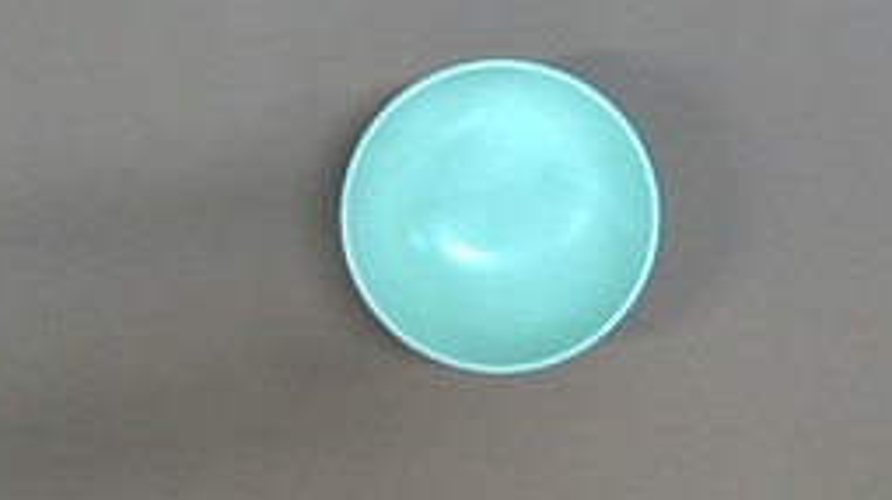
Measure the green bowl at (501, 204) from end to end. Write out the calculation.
Actual span ≈ 14.0 cm
Edges: (341, 216), (659, 216)
Span in pixels = 659 - 341 = 318 px
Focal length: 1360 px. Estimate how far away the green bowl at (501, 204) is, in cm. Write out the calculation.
Distance from the camera = focal length × actual span / span in pixels = 1360 × 14.0 / 318 = 59.9 cm
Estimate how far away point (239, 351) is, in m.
0.642
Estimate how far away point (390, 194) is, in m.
0.604
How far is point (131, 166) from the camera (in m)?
0.626
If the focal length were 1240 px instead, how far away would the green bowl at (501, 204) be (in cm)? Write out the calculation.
Distance from the camera = focal length × actual span / span in pixels = 1240 × 14.0 / 318 = 54.6 cm
